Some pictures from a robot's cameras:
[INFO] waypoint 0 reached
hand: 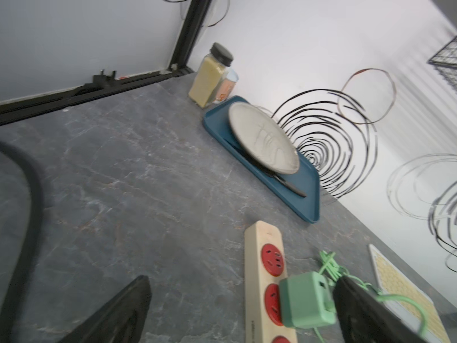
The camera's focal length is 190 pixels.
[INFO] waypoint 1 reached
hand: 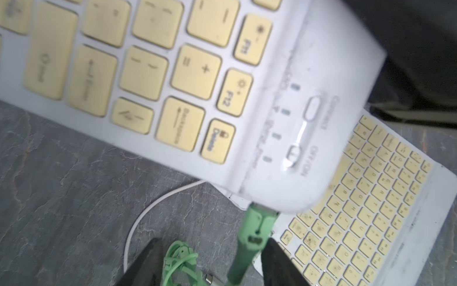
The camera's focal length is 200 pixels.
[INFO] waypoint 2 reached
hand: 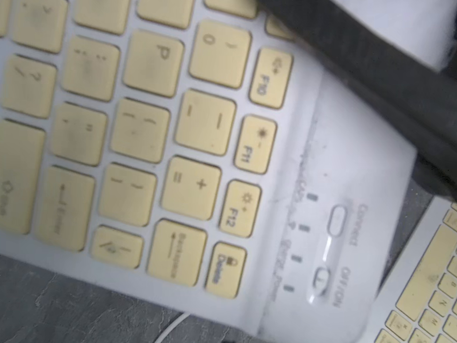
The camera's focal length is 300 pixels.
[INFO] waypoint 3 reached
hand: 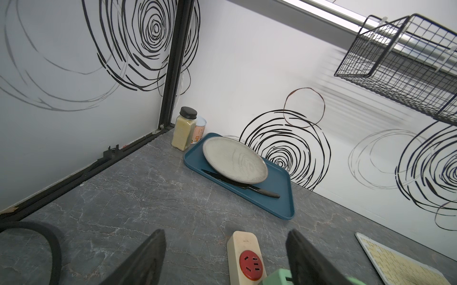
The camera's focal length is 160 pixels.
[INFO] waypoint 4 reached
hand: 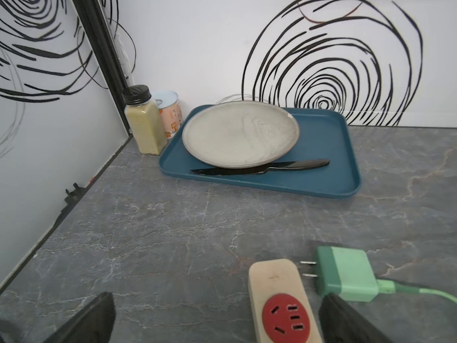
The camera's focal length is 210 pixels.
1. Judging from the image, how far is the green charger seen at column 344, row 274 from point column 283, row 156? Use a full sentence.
The Euclidean distance from the green charger seen at column 344, row 274 to point column 283, row 156 measures 19.3 cm.
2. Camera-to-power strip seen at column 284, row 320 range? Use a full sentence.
The power strip seen at column 284, row 320 is at a depth of 16.9 cm.
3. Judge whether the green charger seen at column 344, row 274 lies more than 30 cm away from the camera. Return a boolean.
false
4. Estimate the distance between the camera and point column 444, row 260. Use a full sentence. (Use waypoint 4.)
The depth of point column 444, row 260 is 22.7 cm.
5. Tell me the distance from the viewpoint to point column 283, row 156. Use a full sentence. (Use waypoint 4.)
Point column 283, row 156 lies at roughly 35.5 cm from the camera.
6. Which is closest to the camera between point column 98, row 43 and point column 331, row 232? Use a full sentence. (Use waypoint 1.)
Out of point column 98, row 43 and point column 331, row 232, closest to the camera is point column 98, row 43.
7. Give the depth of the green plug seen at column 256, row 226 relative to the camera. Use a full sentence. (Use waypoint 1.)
The range from the camera to the green plug seen at column 256, row 226 is 7.4 cm.
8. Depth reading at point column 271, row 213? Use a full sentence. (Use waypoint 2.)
Point column 271, row 213 sits 7.8 cm from the camera.
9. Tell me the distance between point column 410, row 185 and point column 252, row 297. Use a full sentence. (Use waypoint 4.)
From point column 410, row 185 to point column 252, row 297 it is 26.8 cm.
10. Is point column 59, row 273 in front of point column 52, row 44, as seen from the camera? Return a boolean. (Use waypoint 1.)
false
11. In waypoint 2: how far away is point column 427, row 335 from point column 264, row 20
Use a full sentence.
Between point column 264, row 20 and point column 427, row 335, the distance is 25.6 cm.
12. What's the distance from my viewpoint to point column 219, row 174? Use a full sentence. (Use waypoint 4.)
The camera's distance to point column 219, row 174 comes out to 33.1 cm.
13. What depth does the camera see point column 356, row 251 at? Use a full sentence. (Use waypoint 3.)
The estimated depth of point column 356, row 251 from the camera is 37.6 cm.
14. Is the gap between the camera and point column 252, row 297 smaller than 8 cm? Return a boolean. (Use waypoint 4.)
false
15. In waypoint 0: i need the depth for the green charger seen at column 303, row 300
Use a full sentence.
The distance from the camera to the green charger seen at column 303, row 300 is 17.8 cm.
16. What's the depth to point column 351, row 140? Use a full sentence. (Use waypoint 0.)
Point column 351, row 140 has a depth from the camera of 48.2 cm.
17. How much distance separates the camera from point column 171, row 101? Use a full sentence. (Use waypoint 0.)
The depth of point column 171, row 101 is 36.1 cm.
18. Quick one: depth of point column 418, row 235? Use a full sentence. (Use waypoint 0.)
Point column 418, row 235 is at a depth of 52.6 cm.
